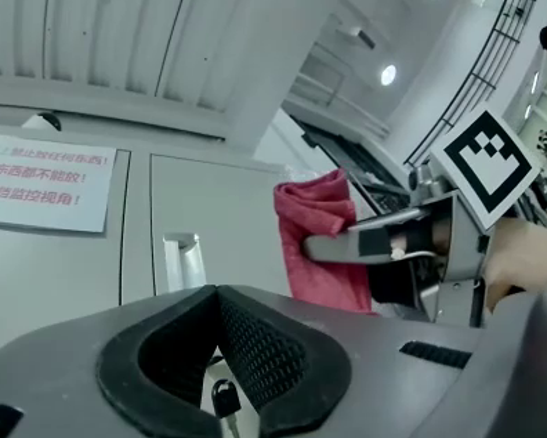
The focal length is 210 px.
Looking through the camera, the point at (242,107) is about 113.7 cm away.
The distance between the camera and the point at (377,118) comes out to 455.4 cm.
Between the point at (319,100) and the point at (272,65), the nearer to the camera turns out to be the point at (272,65).
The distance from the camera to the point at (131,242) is 18.2 cm.
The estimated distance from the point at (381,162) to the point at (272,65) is 416.8 cm.
